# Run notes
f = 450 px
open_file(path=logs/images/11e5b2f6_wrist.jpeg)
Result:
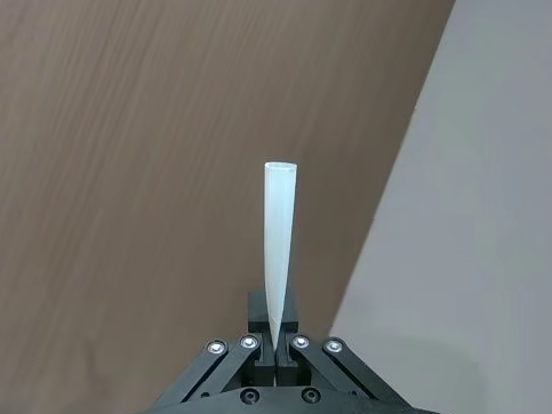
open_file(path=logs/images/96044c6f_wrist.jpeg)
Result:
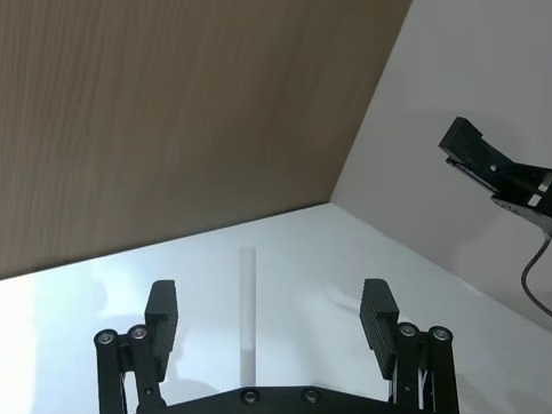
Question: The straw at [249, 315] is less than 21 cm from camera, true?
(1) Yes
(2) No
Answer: (2)

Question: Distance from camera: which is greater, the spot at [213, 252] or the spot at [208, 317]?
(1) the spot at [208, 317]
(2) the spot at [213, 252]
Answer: (2)

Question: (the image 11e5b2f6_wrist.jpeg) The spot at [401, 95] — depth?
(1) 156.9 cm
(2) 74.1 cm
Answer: (2)

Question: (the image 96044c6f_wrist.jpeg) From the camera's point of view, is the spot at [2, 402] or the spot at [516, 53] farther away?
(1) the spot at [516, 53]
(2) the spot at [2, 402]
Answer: (1)

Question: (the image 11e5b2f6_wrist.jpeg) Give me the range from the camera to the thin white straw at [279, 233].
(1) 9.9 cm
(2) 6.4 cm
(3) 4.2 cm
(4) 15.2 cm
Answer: (4)

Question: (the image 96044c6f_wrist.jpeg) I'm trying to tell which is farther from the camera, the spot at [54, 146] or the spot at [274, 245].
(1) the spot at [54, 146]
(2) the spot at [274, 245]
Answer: (2)

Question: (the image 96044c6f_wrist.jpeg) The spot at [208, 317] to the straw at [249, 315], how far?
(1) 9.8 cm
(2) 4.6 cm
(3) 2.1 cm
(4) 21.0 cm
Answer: (2)

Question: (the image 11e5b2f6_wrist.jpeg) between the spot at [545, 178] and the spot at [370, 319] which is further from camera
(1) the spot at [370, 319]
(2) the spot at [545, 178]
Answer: (1)

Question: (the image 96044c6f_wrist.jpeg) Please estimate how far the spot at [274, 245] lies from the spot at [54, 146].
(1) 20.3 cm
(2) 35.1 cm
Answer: (2)

